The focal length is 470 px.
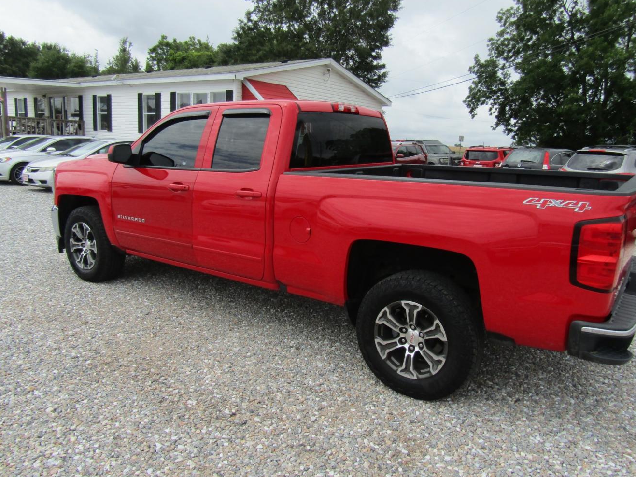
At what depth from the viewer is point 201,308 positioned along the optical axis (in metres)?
4.41

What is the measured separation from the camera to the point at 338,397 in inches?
118

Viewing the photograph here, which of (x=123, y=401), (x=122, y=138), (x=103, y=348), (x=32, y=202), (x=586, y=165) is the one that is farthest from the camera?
(x=122, y=138)

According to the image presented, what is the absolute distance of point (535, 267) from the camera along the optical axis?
2.40 meters

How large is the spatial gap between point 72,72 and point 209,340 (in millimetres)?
52722

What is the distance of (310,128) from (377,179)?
1006 mm

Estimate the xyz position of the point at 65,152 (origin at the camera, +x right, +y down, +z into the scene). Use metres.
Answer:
(-7.51, -2.56, 14.05)

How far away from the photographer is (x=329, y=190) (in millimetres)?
3104

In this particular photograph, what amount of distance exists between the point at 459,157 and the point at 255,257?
22510 mm

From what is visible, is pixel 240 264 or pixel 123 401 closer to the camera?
pixel 123 401

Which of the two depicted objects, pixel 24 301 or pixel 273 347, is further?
pixel 24 301

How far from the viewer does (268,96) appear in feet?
55.1

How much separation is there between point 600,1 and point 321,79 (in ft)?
57.5

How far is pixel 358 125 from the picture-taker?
421 cm

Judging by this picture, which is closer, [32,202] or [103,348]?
[103,348]

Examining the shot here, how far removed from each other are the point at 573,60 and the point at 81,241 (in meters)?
28.2

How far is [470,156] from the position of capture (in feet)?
54.4

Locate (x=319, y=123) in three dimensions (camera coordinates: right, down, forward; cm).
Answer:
(2, -93, 377)

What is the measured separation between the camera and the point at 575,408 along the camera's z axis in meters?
2.90

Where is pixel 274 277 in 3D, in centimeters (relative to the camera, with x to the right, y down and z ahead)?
(-33, 29, 355)

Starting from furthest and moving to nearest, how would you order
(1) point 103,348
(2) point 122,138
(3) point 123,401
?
(2) point 122,138, (1) point 103,348, (3) point 123,401

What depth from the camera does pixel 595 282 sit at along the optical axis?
226cm

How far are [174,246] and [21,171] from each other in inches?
523
